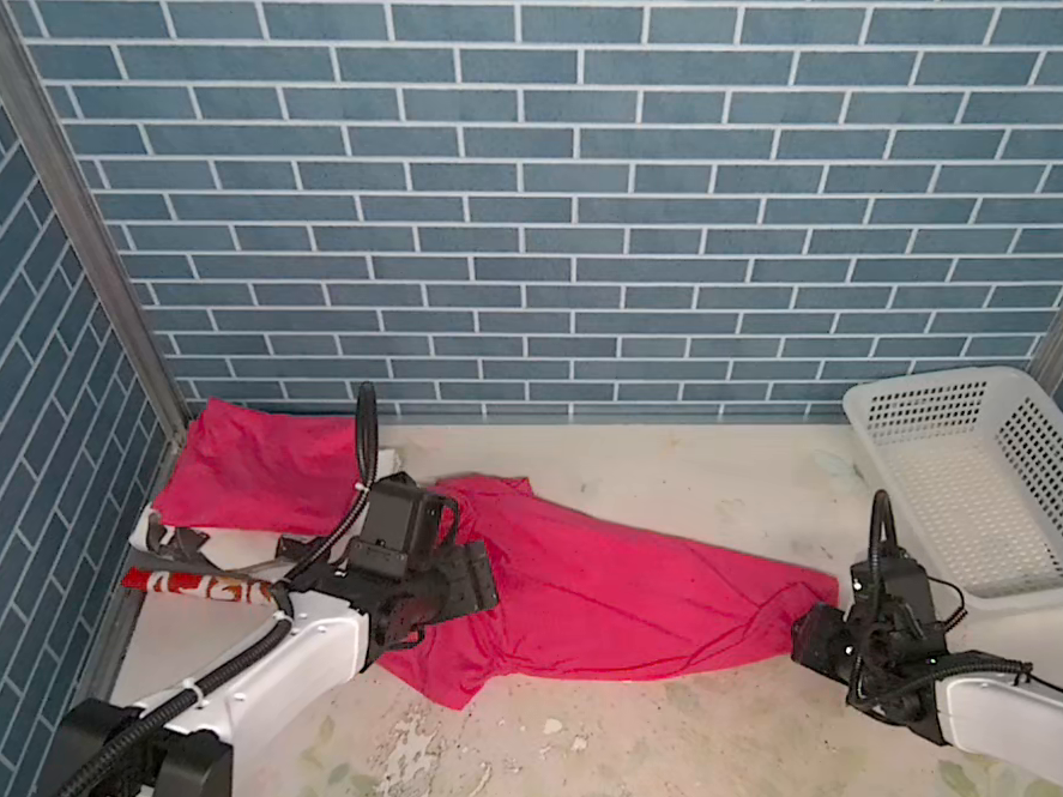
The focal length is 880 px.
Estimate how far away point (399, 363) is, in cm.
119.7
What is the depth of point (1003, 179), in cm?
99.6
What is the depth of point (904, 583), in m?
0.736
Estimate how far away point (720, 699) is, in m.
0.977
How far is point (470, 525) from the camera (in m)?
1.076
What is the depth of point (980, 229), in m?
1.042
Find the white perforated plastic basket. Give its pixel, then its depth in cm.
(1021, 495), 114.9 cm
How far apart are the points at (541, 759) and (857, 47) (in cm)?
79.0
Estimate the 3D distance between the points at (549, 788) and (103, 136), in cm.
83.8
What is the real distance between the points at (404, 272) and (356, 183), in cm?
12.0
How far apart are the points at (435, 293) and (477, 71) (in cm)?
28.4
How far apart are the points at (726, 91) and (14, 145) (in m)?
0.739
